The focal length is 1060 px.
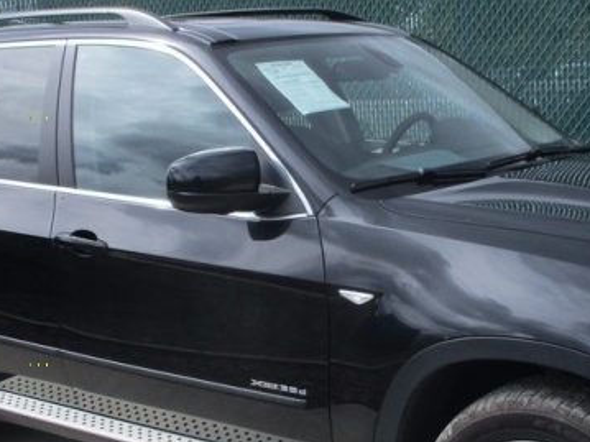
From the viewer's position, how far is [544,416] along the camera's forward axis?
268 centimetres

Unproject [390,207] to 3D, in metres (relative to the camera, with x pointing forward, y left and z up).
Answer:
(3.13, -0.28, 0.04)

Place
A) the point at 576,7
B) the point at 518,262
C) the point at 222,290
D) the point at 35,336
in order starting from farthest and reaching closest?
the point at 576,7
the point at 35,336
the point at 222,290
the point at 518,262

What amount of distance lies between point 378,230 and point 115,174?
1.10 meters

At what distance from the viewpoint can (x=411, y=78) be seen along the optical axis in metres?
4.05

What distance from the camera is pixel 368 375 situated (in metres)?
3.04

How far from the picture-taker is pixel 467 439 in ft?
9.30

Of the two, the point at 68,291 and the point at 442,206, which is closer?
the point at 442,206

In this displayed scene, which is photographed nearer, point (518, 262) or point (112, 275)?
point (518, 262)

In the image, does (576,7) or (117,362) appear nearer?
(117,362)

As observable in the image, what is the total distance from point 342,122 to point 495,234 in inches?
33.1

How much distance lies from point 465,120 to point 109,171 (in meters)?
1.29

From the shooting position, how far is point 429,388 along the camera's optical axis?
2.97 m

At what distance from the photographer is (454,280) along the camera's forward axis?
289 centimetres

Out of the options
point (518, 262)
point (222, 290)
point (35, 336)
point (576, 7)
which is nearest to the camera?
point (518, 262)

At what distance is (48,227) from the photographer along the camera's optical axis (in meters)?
3.81

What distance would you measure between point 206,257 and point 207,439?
0.62 metres

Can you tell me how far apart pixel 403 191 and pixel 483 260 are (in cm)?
49

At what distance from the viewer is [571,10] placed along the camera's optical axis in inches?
247

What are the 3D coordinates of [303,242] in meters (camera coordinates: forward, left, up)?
(3.18, -0.03, -0.06)

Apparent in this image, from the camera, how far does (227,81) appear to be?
3511mm

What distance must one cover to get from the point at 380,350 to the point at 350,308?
0.51 feet

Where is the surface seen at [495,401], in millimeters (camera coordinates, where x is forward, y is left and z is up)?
(2798, -535, -483)
